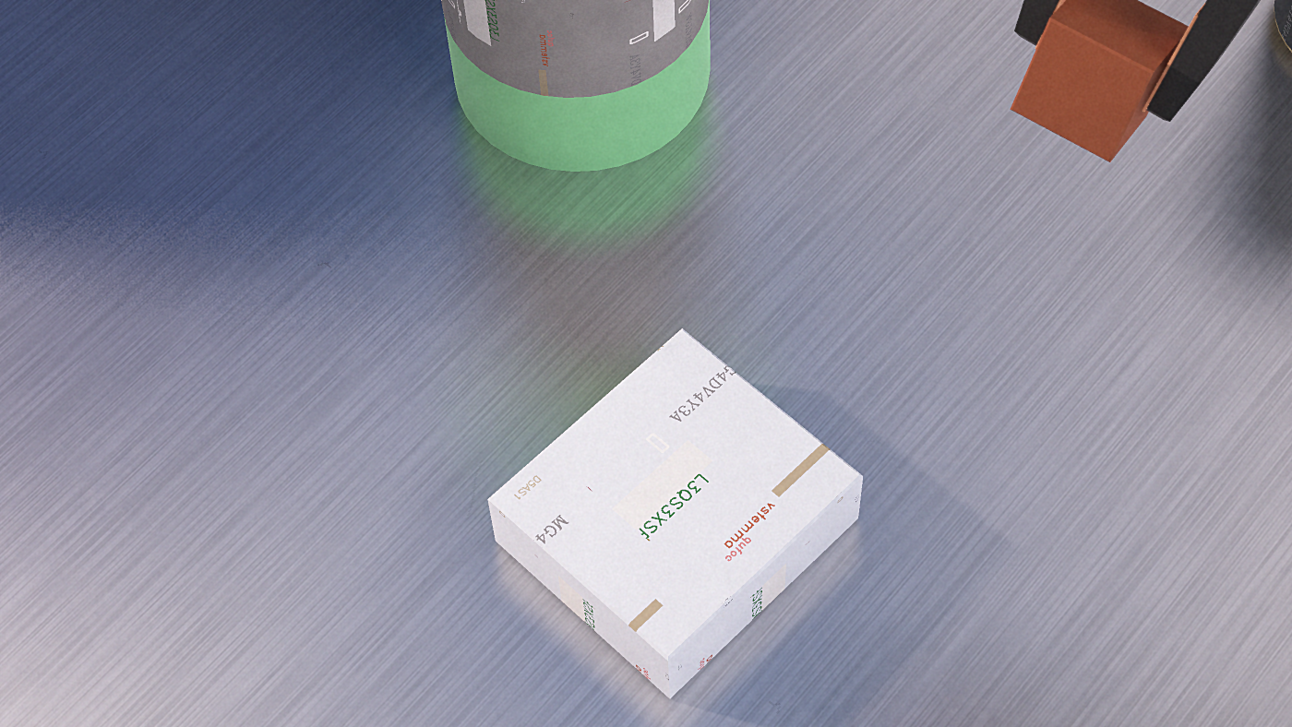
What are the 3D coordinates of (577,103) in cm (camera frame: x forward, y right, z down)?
(72.6, -2.2, -8.3)

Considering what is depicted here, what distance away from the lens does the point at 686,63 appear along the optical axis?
738 millimetres

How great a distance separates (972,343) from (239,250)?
240 mm

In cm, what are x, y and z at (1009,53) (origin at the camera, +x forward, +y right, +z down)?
(77.8, 12.5, -10.6)

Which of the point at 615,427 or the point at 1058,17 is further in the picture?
the point at 615,427

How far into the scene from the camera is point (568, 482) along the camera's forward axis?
664mm

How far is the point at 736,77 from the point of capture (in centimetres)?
77.6

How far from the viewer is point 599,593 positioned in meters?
0.645

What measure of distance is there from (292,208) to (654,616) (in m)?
0.205

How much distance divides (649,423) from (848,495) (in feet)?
0.206

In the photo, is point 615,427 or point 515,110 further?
point 515,110

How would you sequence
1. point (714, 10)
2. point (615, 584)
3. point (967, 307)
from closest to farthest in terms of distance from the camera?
point (615, 584) < point (967, 307) < point (714, 10)

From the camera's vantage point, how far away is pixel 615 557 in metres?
0.651

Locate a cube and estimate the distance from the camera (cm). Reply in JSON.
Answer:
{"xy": [1097, 71], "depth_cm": 48.2}

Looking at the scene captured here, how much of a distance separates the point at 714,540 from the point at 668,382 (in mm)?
55

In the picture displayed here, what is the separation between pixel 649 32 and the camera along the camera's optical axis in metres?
0.707

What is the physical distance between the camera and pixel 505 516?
66.1 cm

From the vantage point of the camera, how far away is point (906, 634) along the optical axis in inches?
26.26
